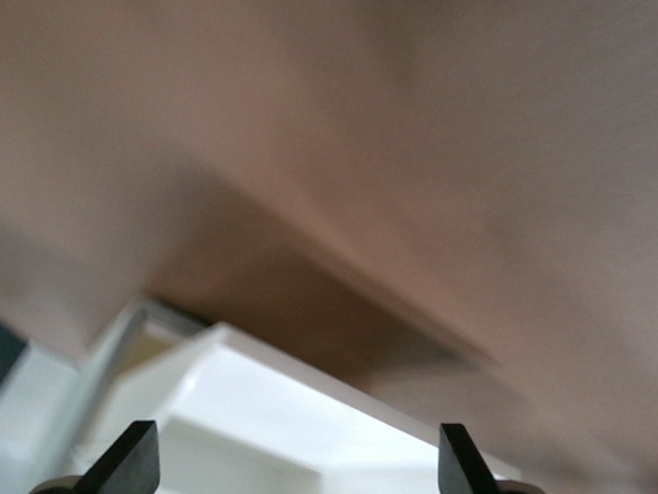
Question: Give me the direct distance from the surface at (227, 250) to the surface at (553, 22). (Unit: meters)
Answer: Roughly 0.24 m.

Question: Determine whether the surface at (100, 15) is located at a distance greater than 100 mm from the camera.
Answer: Yes.

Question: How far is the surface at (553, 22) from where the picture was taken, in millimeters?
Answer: Roughly 155 mm.

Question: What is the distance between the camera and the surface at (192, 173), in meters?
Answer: Roughly 0.27 m.

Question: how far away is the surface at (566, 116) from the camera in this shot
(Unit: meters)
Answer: Roughly 0.18 m.

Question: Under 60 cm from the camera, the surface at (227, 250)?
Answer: Yes.

